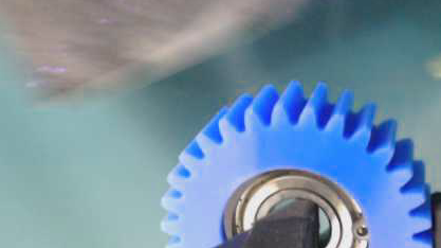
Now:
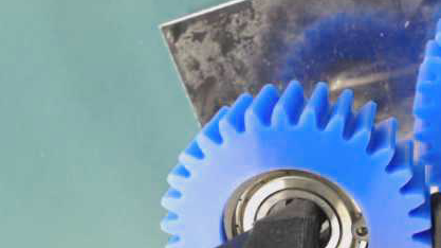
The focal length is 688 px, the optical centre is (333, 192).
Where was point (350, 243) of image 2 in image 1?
moved
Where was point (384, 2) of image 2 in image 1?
out of view
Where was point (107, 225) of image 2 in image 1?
out of view
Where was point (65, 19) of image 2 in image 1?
out of view
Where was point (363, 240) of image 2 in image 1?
moved
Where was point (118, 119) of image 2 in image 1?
out of view
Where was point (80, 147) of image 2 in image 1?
out of view
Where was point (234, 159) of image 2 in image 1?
moved
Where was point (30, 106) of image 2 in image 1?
out of view
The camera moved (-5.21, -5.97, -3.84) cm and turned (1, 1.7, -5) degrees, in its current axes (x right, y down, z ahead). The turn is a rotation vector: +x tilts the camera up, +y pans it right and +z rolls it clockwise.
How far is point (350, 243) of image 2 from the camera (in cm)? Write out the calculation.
In image 1: it moved, so can't triangulate
Depth ≈ 17.2 cm
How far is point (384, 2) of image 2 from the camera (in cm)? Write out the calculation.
In image 1: out of view, so can't triangulate
Depth ≈ 20.0 cm
